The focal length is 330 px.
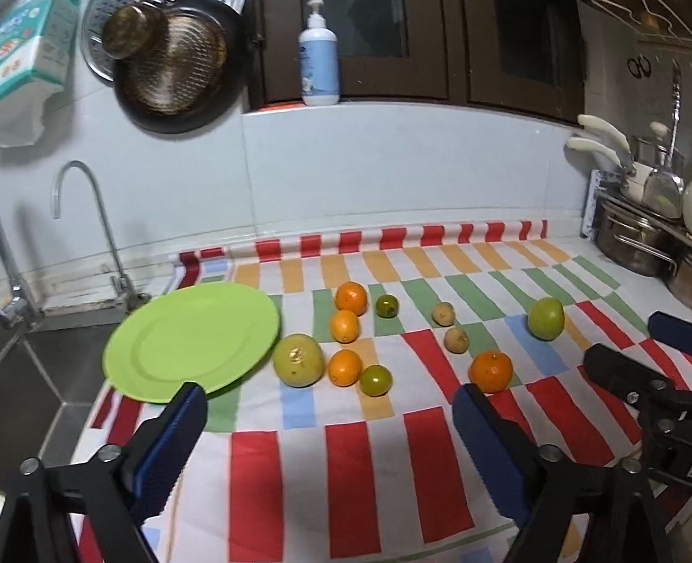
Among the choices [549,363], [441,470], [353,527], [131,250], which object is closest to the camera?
[353,527]

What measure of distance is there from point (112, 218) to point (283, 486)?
1.738 feet

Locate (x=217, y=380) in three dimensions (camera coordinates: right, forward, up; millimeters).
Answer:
(-122, 283, -94)

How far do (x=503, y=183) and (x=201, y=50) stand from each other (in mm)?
568

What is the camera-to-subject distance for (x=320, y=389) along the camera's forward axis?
0.960 feet

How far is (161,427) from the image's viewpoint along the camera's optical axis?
0.07 metres

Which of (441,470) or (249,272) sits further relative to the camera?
(249,272)

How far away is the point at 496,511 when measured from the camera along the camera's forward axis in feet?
0.57

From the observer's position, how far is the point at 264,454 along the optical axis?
22.9 centimetres

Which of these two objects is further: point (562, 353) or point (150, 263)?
point (150, 263)

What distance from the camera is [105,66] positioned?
33.1 centimetres

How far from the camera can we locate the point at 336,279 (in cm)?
47.6

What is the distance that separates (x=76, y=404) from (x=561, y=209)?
936 mm

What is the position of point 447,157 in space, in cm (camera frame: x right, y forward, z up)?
(18.0, 52.4, 21.7)

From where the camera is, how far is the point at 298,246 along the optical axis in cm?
53.3

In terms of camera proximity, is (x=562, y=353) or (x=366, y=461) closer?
(x=366, y=461)

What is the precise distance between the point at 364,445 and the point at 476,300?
0.26 metres

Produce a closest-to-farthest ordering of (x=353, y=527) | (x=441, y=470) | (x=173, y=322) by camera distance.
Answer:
(x=353, y=527) → (x=441, y=470) → (x=173, y=322)

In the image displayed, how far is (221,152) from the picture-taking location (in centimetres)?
46.0

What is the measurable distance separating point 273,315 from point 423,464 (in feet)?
0.76

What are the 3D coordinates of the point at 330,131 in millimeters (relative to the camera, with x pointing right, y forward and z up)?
(-22, 475, 236)

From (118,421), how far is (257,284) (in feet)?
0.93

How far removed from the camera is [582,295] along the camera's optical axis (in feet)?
1.36
